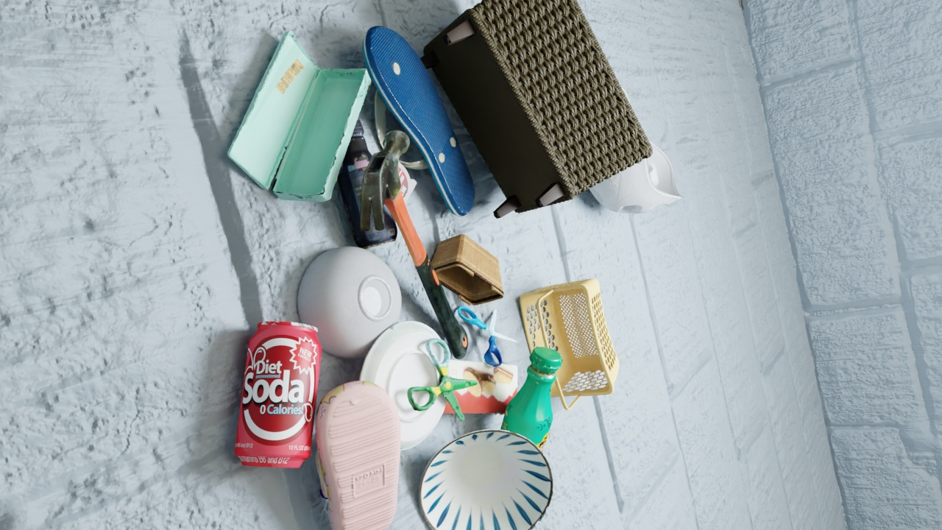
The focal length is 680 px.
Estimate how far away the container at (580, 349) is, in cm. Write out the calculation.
Edges: (541, 287), (571, 407)
Actual size parallel to the image plane ≈ 20.0 cm
Size in pixels = √((571 − 541)² + (407 − 287)²) = 124 px
Depth = focal length × actual size ÷ size in pixels = 680 × 20.0 ÷ 124 = 109.7 cm
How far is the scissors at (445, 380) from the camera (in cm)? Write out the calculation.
Edges: (442, 339), (417, 410)
Actual size parallel to the image plane ≈ 9.4 cm
Size in pixels = √((442 − 417)² + (410 − 339)²) = 75 px
Depth = focal length × actual size ÷ size in pixels = 680 × 9.4 ÷ 75 = 85.2 cm
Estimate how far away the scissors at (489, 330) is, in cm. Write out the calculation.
Edges: (462, 305), (498, 366)
Actual size parallel to the image plane ≈ 10.6 cm
Size in pixels = √((498 − 462)² + (366 − 305)²) = 71 px
Depth = focal length × actual size ÷ size in pixels = 680 × 10.6 ÷ 71 = 101.5 cm
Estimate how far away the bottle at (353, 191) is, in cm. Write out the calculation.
Edges: (356, 123), (394, 240)
Actual size parallel to the image plane ≈ 15.3 cm
Size in pixels = √((394 − 356)² + (240 − 123)²) = 123 px
Depth = focal length × actual size ÷ size in pixels = 680 × 15.3 ÷ 123 = 84.6 cm
